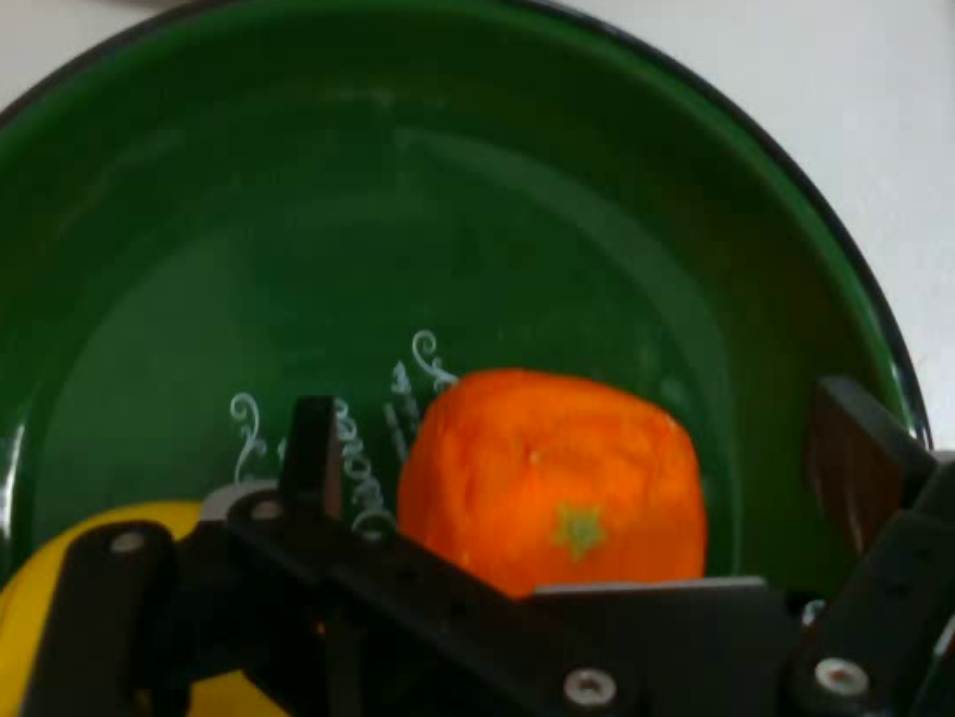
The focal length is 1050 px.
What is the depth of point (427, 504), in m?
0.190
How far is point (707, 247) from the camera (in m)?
0.232
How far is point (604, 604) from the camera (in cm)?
11.3
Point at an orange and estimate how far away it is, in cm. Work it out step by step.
Position in the image: (544, 480)
Opposite edges: (401, 482), (700, 482)
Size in pixels = 700 - 401 = 299 px
Real size ≈ 5.5 cm
Depth = focal length × real size / size in pixels = 1050 × 5.5 / 299 = 19.3 cm
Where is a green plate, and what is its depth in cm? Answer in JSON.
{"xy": [362, 191], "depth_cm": 24.1}
